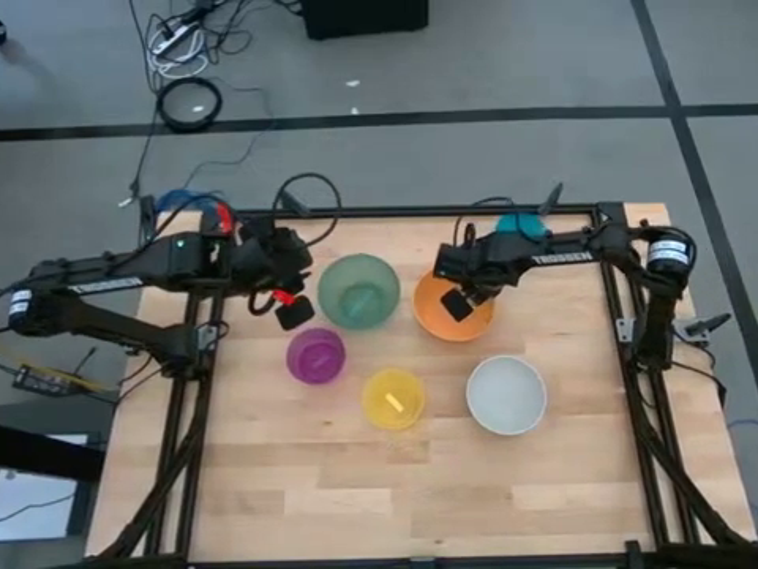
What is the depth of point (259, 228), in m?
0.800
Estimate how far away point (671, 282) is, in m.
0.696
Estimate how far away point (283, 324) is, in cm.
79.7
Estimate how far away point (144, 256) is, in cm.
65.3
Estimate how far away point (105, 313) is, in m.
0.794
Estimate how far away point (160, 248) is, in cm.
65.3
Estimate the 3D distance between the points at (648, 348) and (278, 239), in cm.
67.6
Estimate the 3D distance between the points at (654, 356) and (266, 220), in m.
0.723
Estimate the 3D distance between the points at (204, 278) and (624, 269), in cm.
57.9
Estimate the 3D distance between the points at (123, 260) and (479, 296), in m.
0.618
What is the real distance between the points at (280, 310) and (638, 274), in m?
0.538
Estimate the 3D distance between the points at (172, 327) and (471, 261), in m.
0.547
